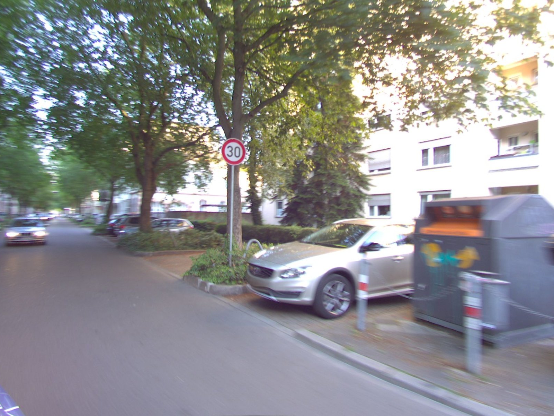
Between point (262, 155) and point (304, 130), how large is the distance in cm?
156

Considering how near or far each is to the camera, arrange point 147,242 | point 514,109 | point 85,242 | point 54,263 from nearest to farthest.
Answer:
point 514,109 → point 54,263 → point 147,242 → point 85,242

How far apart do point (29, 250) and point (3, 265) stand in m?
6.05

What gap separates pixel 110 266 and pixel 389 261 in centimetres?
866

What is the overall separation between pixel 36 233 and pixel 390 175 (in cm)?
2023

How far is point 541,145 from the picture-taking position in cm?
1540

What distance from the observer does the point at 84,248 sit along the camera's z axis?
17.0 metres

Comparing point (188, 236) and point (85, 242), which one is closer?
point (188, 236)

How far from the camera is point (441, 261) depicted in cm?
473

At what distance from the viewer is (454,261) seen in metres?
4.59

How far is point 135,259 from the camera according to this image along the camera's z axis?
42.3ft

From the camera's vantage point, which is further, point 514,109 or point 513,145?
point 513,145

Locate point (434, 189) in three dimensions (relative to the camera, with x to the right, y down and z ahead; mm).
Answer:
(8569, -1000, 19396)

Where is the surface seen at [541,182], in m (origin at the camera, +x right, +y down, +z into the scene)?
(11.21, -1.07, 15.37)

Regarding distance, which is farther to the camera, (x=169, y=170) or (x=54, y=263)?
(x=169, y=170)

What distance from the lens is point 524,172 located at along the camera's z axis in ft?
52.2

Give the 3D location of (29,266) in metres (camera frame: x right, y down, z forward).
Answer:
(-7.57, 1.73, 10.16)

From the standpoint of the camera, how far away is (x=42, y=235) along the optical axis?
1737cm

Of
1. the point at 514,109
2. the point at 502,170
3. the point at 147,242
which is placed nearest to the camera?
the point at 514,109

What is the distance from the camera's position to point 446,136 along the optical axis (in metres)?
18.9

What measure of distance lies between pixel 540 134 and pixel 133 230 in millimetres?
20930

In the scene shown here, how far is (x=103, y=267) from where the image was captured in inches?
410

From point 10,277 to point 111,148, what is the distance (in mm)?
14337
